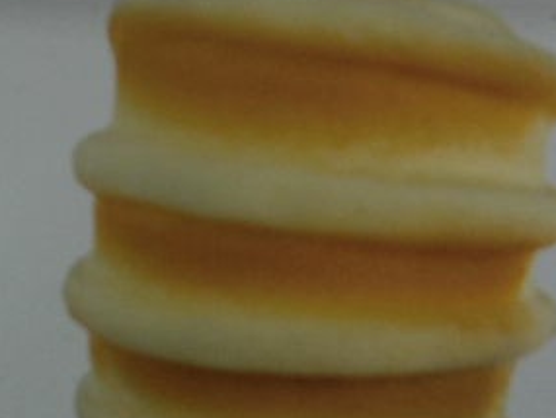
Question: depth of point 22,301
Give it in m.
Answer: ~0.194 metres

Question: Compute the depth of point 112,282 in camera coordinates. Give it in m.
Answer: ~0.106 metres

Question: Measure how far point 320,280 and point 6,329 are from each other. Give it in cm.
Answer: ~11.7 centimetres

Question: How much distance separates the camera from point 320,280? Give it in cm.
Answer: ~9.9 centimetres

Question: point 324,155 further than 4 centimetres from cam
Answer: yes

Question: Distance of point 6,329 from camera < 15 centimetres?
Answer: no

